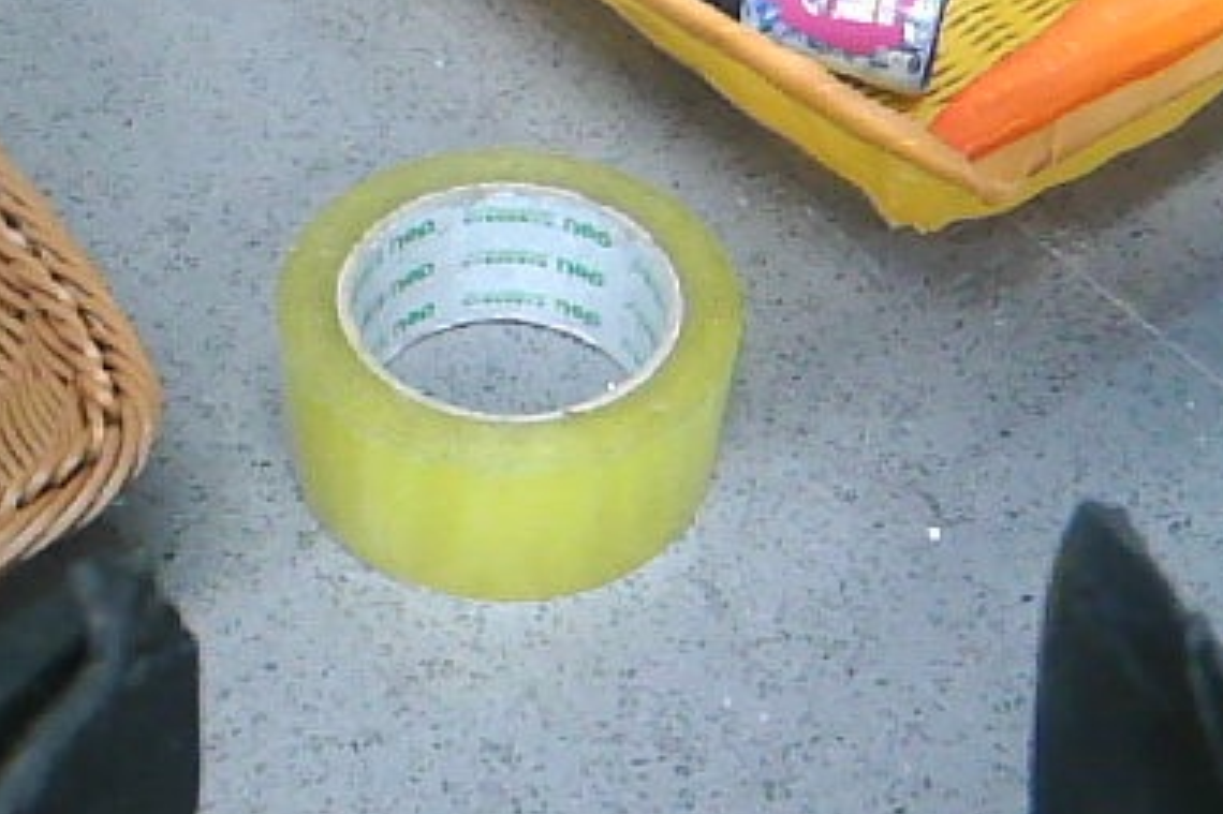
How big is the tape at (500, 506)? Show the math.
Actual size: about 10.1 cm
Edge pixels: (284, 374), (728, 374)
Size in the image = 728 - 284 = 444 px
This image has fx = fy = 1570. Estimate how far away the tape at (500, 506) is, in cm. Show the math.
Depth = focal length * actual size / size in the image = 1570 * 10.1 / 444 = 35.7 cm
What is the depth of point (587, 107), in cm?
50.7
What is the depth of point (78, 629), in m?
0.10
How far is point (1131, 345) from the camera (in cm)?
45.2
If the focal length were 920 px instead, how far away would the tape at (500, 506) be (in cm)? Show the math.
Depth = focal length * actual size / size in the image = 920 * 10.1 / 444 = 20.9 cm
